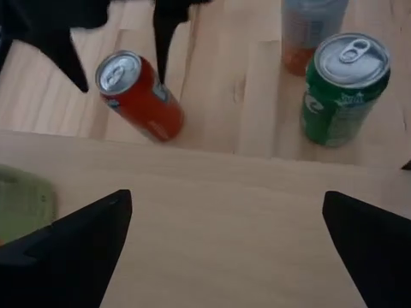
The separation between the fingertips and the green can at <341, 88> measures 16.3 centimetres.
